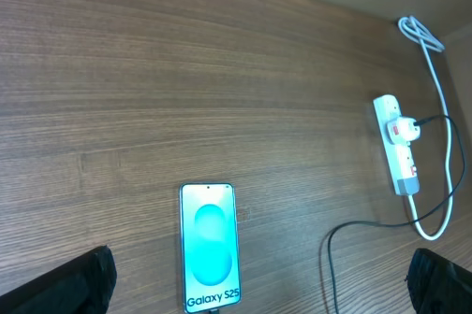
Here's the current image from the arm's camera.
Along the approach vector, what's the offset from the TCP to the phone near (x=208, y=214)? Answer: Roughly 22.8 centimetres
Should the end effector go left or right so it's aligned with the phone? Answer: Left
